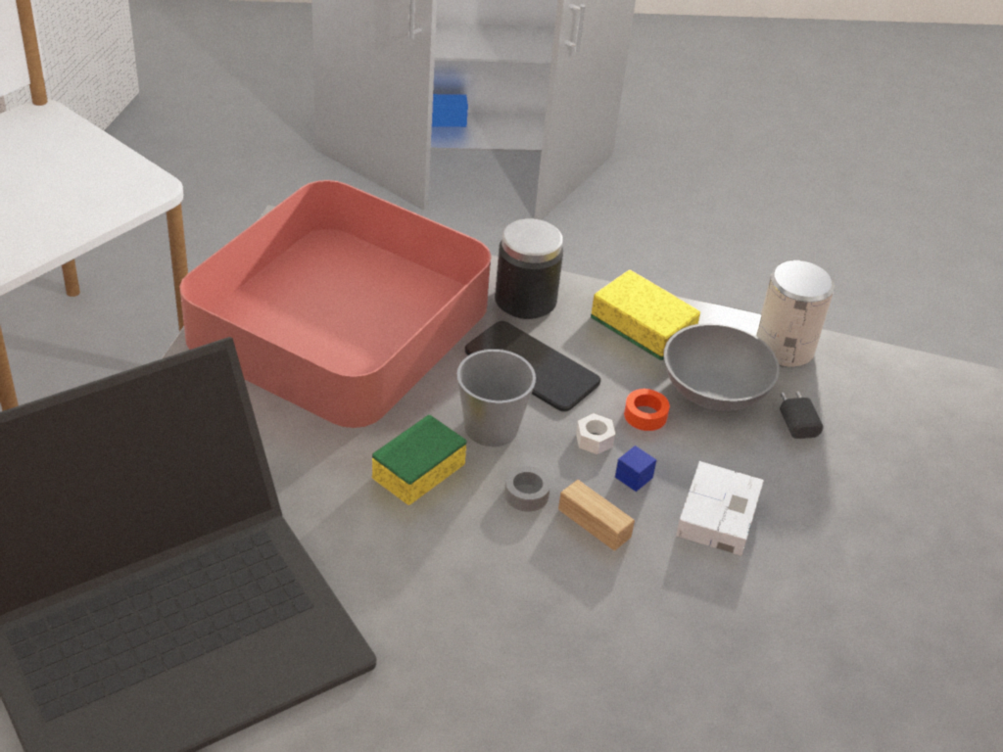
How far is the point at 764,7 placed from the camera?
402.2cm

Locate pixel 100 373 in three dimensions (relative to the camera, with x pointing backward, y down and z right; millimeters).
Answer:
(-2759, -5, -789)

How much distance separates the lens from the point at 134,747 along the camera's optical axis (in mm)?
1230

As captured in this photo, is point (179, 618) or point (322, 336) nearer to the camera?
point (179, 618)

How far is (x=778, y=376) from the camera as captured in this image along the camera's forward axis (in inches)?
63.08

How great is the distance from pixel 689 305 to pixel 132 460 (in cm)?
69.7

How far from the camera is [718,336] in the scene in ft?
5.474

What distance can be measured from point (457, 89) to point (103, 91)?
853 mm

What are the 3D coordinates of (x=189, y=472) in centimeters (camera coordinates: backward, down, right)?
(-138.5, 9.5, -30.8)

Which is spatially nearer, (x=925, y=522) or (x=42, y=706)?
(x=42, y=706)

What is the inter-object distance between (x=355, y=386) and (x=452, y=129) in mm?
2063

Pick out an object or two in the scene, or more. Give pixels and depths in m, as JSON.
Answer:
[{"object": "sponge", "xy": [418, 459], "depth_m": 1.474}]

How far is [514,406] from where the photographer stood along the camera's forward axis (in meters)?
1.501

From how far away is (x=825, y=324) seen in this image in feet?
9.945

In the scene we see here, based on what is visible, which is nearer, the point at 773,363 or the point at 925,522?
the point at 925,522

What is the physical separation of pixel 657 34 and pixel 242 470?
110.60 inches

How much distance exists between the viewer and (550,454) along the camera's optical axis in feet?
5.076

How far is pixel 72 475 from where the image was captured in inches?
52.31
